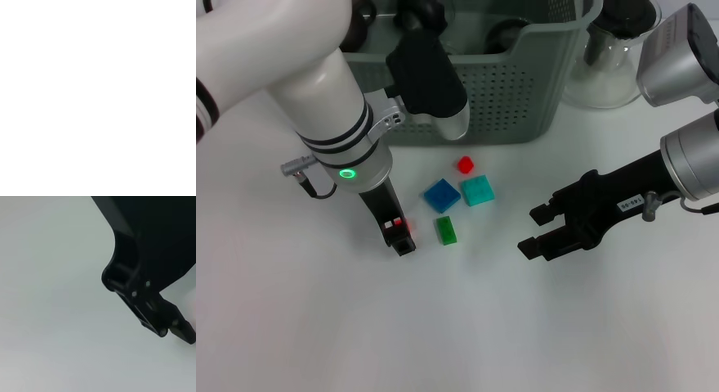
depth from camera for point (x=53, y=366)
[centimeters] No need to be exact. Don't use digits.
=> thirty-five centimetres
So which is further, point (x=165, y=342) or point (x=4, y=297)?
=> point (x=4, y=297)
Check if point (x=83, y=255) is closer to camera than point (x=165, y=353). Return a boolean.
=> false
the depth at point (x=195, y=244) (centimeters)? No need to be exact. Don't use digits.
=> twenty-seven centimetres
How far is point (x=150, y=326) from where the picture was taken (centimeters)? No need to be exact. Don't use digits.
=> twenty-nine centimetres
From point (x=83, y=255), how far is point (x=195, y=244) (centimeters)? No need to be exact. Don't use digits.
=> fifteen centimetres
